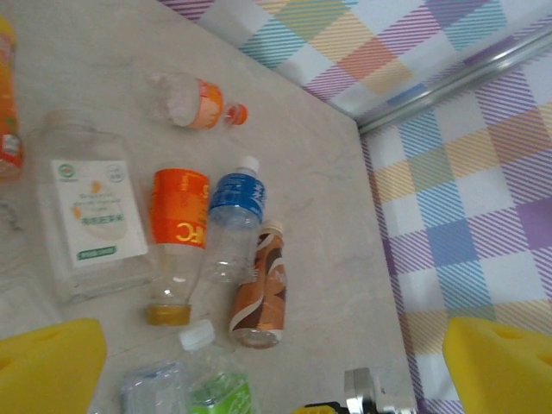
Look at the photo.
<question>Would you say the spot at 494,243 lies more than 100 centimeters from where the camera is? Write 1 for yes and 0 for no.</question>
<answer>0</answer>
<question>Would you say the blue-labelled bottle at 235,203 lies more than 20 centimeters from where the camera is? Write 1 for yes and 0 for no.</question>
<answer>1</answer>
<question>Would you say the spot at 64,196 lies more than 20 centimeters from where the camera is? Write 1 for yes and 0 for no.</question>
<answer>1</answer>
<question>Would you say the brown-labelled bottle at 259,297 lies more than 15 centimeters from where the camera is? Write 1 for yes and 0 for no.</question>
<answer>1</answer>
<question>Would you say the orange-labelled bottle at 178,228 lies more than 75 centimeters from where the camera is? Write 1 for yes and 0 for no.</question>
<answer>0</answer>
